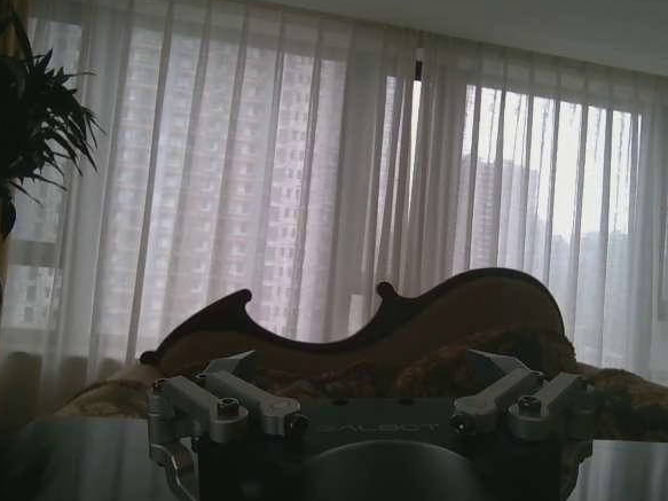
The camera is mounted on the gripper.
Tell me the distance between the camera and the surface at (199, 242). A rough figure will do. 220 centimeters.
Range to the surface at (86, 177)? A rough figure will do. 214 centimeters.
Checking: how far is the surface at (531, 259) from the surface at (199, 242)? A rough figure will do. 177 centimeters.
